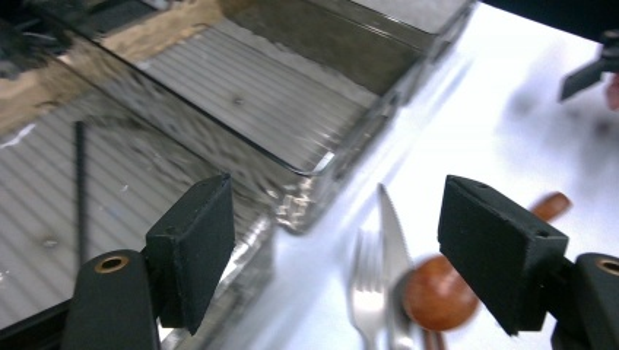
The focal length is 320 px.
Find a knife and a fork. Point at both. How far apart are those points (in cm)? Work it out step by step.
Knife: at (396, 266), depth ≈ 21.7 cm
Fork: at (368, 295), depth ≈ 20.4 cm
Offset across the image ≈ 2.6 cm
Depth offset = 21.7 − 20.4 = 1.3 cm
Total distance = √(offset across the image² + depth offset²) = √(2.6² + 1.3²) = 2.9 cm
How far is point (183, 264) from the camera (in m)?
0.066
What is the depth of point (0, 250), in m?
0.199
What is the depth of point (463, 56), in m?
0.376
